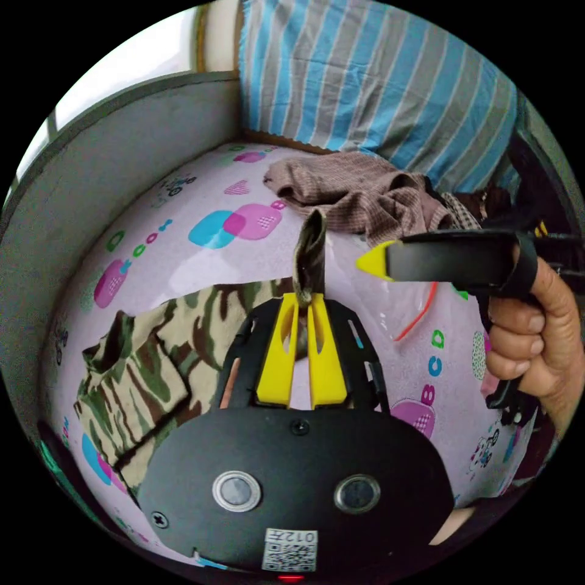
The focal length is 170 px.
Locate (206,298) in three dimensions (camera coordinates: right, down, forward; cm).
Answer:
(-16.4, 0.3, 29.8)

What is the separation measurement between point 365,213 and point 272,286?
27.4cm

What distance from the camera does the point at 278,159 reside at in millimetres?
584

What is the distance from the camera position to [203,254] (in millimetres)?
343

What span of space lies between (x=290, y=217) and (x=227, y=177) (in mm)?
339

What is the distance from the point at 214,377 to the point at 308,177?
0.450m

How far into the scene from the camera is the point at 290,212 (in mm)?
419

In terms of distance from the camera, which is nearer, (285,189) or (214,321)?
(214,321)

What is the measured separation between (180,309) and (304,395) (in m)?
0.271

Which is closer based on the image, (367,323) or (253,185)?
(367,323)

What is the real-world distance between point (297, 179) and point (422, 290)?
15.51 inches

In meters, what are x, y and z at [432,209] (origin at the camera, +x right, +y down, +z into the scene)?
(0.300, -0.188, 0.266)

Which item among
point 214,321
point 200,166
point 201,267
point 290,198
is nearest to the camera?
point 214,321

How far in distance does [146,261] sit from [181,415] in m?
0.359

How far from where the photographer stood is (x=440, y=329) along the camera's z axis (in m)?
0.301

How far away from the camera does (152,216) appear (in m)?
0.404

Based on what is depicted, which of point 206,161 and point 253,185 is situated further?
point 206,161

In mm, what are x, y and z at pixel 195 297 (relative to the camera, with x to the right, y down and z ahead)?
(-187, 0, 298)

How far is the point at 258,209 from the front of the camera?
417 millimetres

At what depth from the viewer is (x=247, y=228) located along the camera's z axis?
15.09 inches

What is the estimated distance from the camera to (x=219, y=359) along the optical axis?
0.823 ft

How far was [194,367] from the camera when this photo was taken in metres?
0.244

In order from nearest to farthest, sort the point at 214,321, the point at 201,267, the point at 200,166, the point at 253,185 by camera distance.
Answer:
the point at 214,321 → the point at 201,267 → the point at 253,185 → the point at 200,166
